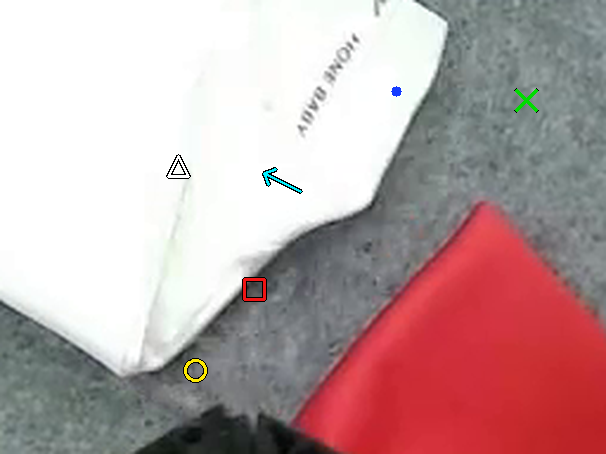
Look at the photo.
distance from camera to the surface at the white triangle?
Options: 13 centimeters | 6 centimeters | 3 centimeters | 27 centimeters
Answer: 27 centimeters
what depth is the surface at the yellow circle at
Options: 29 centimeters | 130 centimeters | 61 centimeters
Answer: 29 centimeters
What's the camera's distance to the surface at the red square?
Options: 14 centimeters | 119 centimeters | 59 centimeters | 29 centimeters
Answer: 29 centimeters
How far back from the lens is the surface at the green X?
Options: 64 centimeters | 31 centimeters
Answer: 31 centimeters
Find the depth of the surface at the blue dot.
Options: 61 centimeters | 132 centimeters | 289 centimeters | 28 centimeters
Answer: 28 centimeters
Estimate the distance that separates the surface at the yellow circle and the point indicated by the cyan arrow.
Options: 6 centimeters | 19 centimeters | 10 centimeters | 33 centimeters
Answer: 6 centimeters
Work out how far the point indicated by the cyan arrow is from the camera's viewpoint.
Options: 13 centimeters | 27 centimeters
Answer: 27 centimeters
